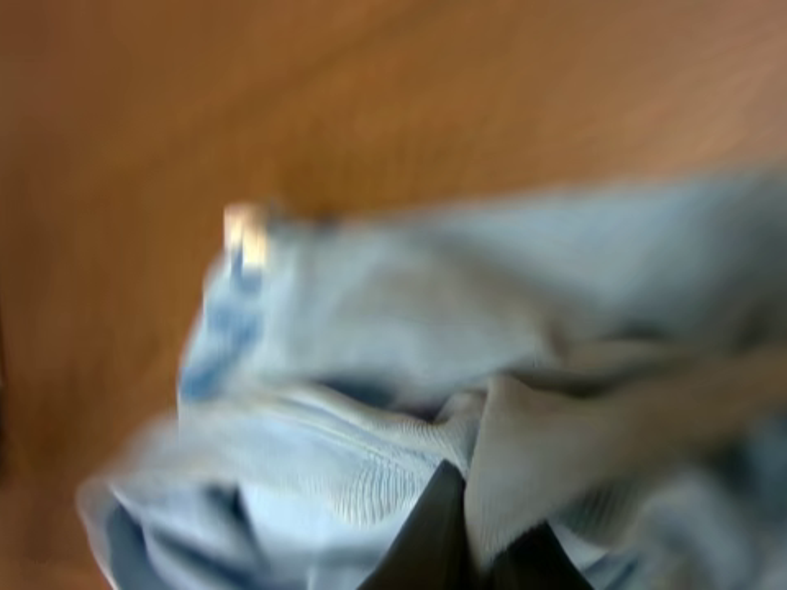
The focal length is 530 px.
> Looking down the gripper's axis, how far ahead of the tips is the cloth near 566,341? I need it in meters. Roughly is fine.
0.07
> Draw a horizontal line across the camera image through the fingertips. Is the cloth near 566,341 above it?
yes
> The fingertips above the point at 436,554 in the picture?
yes
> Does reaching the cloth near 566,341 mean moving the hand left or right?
right
